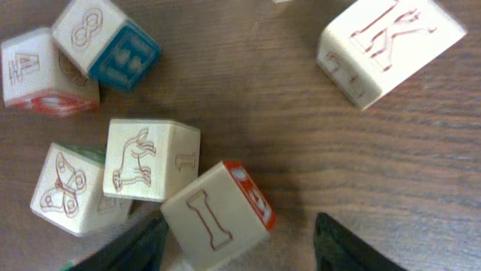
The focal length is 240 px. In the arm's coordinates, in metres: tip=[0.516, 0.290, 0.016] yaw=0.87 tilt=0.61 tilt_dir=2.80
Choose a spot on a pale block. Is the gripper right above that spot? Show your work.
Pale block: pixel (219, 214)
Going straight down, the gripper lands at: (237, 224)
Offset right in the image ≈ -0.005 m
Offset up in the image ≈ 0.005 m
Image right, in the arm's axes = (cos(yaw), sin(yaw)) = (cos(0.87), sin(0.87)) = (0.645, 0.764)
Image up, in the arm's axes = (-sin(yaw), cos(yaw)) = (-0.764, 0.645)
Move = offset right × image right + offset up × image up = -0.005 × (0.645, 0.764) + 0.005 × (-0.764, 0.645) = (-0.007, -0.001) m
Goal = tip + move = (0.516, 0.290) + (-0.007, -0.001) = (0.509, 0.289) m
Length of the move = √((-0.007)² + (-0.001)²) = 0.007 m
Lined up (within 0.02 m)? 0.007 < 0.02, so yes
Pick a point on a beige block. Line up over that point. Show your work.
Beige block: pixel (386, 37)
Going straight down, the gripper lands at: (237, 224)
Offset right in the image ≈ 0.054 m
Offset up in the image ≈ 0.065 m
Image right, in the arm's axes = (cos(yaw), sin(yaw)) = (cos(0.87), sin(0.87)) = (0.645, 0.764)
Image up, in the arm's axes = (-sin(yaw), cos(yaw)) = (-0.764, 0.645)
Move = offset right × image right + offset up × image up = 0.054 × (0.645, 0.764) + 0.065 × (-0.764, 0.645) = (-0.015, 0.083) m
Goal = tip + move = (0.516, 0.290) + (-0.015, 0.083) = (0.501, 0.373) m
Length of the move = √((-0.015)² + 0.083²) = 0.084 m
Lined up to begin with (within 0.02 m)? 0.084 ≥ 0.02, so no
